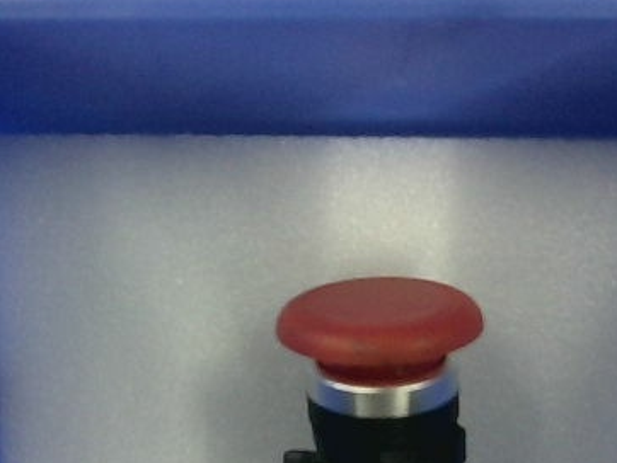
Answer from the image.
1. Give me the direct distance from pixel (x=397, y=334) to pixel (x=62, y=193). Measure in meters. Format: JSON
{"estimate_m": 0.082}
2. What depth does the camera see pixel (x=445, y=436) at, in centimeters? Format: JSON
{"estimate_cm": 15.2}
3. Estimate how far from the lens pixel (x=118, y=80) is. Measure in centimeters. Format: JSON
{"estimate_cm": 15.6}
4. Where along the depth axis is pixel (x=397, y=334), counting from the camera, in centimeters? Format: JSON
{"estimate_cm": 14.8}
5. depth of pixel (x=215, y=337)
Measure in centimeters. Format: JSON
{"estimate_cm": 18.0}
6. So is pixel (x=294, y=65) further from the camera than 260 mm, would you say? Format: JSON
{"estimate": false}
